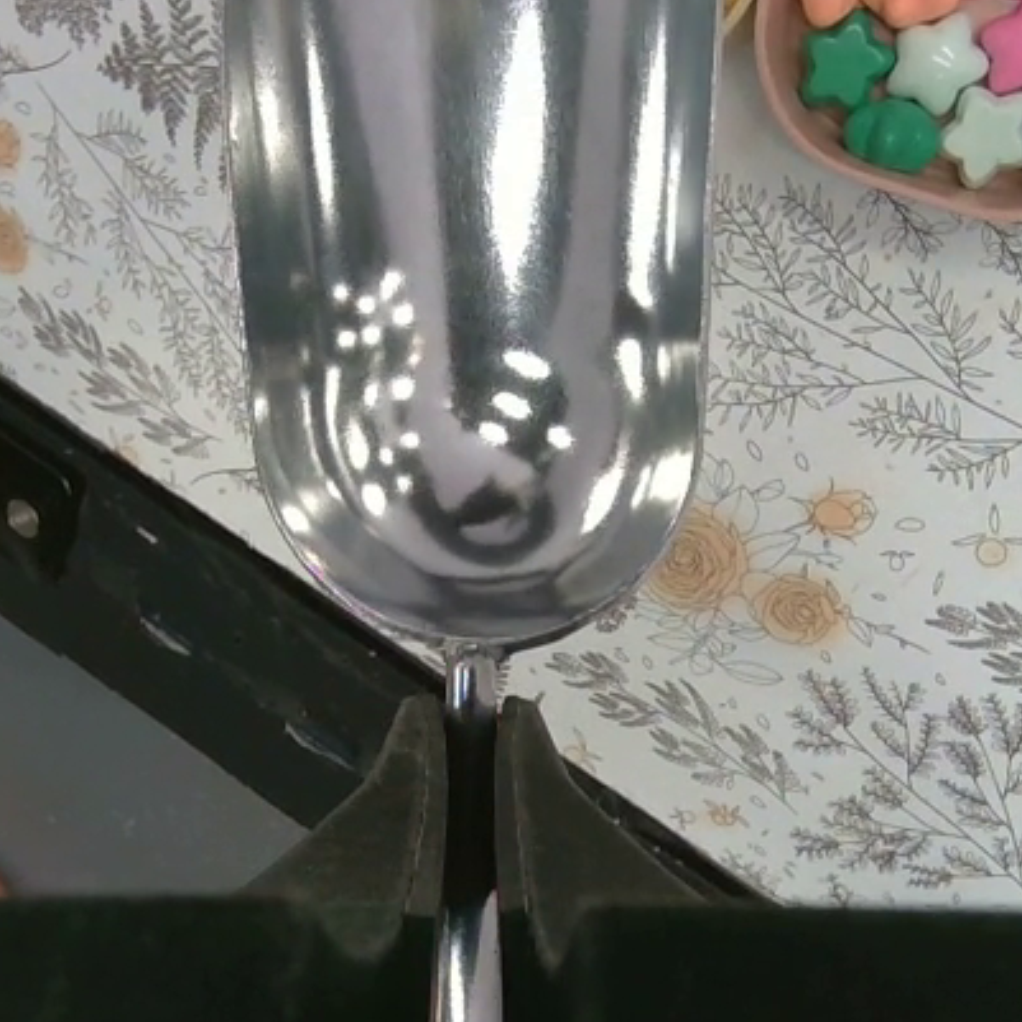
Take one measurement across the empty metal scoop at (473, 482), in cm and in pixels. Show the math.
Physical size ≈ 5.3 cm
Edges: (263, 482), (691, 482)
Apparent size = 691 − 263 = 428 px
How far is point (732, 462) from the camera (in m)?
0.335
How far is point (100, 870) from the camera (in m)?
0.599
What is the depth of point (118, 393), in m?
0.433
